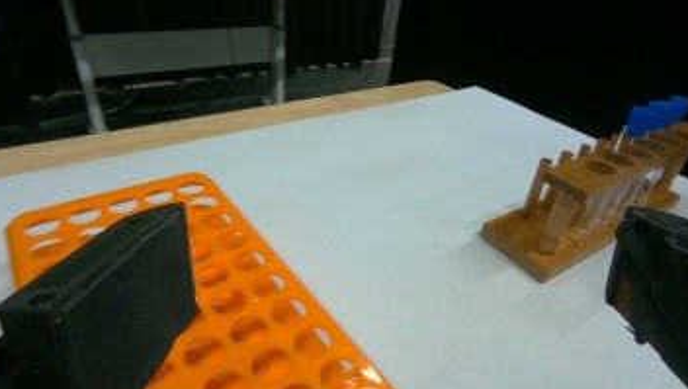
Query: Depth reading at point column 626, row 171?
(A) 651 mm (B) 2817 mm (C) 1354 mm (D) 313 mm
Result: (D) 313 mm
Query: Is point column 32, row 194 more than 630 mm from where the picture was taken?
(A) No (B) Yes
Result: (A) No
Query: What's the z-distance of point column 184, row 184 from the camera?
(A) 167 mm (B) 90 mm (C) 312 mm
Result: (C) 312 mm
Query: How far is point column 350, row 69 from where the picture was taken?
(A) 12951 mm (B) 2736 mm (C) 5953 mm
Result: (B) 2736 mm
